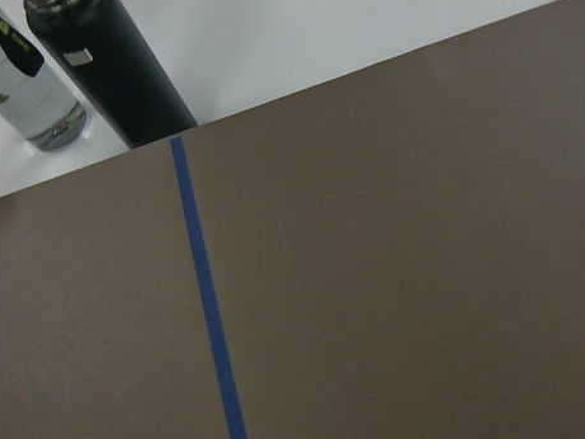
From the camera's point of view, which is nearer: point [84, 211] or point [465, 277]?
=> point [465, 277]
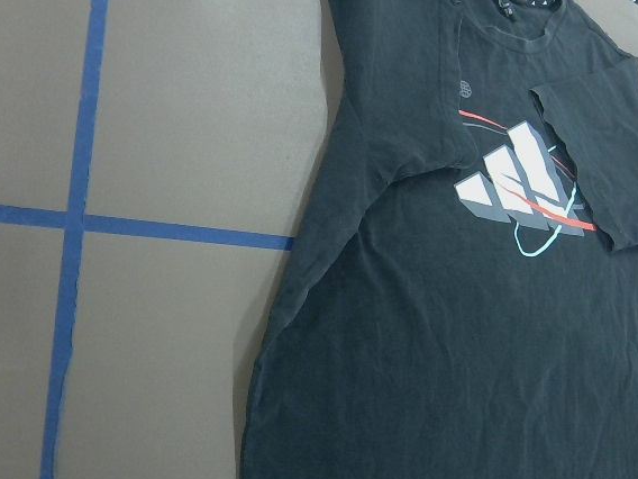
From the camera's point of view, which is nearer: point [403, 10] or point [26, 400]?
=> point [26, 400]
